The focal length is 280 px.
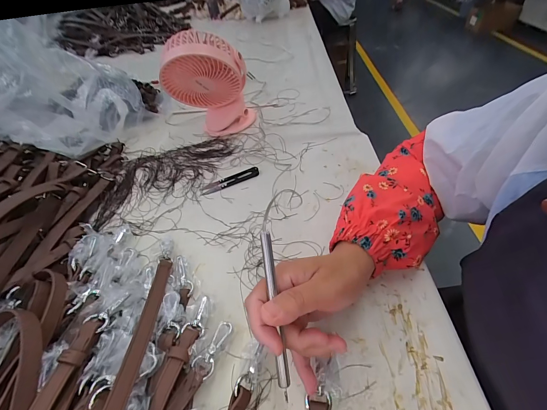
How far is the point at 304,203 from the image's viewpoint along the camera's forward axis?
0.425 metres

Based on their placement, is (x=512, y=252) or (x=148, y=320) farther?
(x=148, y=320)

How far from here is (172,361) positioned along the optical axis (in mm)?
263

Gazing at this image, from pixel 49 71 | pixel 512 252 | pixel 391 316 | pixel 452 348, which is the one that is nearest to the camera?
pixel 512 252

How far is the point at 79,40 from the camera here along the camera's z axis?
39.65 inches

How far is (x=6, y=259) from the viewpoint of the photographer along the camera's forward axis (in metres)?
0.342

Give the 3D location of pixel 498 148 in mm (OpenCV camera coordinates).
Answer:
(194, -49, 245)

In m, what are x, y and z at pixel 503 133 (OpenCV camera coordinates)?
(0.195, -0.061, 0.241)

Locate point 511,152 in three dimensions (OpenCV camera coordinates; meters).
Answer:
(0.199, -0.044, 0.237)

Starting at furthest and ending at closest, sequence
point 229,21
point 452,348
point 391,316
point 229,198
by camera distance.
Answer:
point 229,21
point 229,198
point 391,316
point 452,348

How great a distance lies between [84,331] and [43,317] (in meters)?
0.043

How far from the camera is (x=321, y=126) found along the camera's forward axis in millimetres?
546

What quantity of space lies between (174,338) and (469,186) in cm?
32.8

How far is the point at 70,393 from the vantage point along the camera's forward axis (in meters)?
0.239

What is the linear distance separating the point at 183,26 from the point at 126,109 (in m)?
0.741

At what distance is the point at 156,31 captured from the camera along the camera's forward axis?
3.323 ft

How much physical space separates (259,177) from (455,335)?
329mm

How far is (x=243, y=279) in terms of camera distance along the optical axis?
350 millimetres

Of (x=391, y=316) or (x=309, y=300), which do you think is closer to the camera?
(x=309, y=300)

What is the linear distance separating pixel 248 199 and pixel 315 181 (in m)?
0.110

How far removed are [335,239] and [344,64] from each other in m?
1.826

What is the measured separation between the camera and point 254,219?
0.414m

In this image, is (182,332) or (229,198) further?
(229,198)
